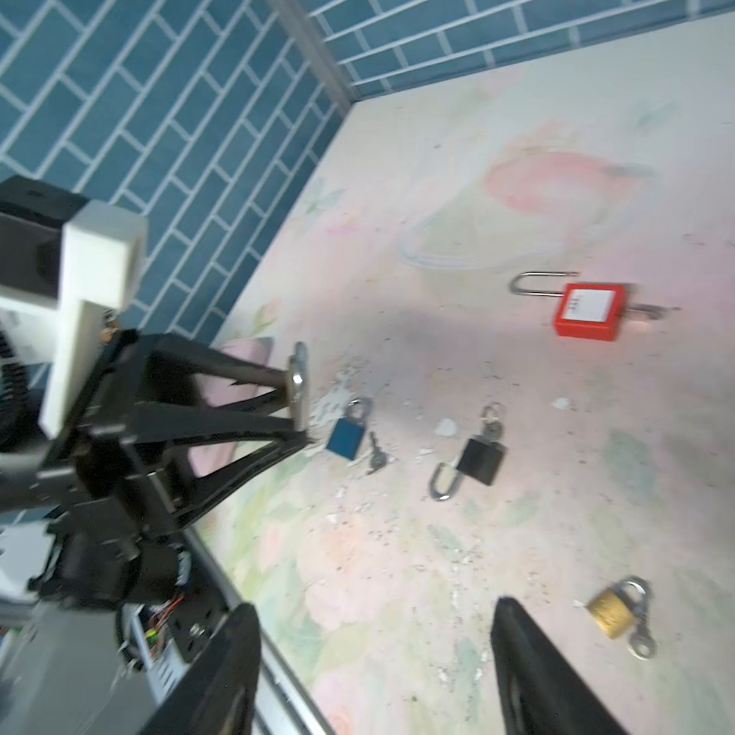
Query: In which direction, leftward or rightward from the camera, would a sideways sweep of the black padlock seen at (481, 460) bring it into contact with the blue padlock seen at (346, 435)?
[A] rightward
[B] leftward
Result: [B]
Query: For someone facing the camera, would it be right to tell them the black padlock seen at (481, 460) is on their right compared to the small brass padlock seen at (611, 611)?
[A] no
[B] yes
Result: [B]
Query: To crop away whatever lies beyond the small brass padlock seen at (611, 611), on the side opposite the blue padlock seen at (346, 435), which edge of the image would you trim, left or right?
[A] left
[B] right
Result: [B]
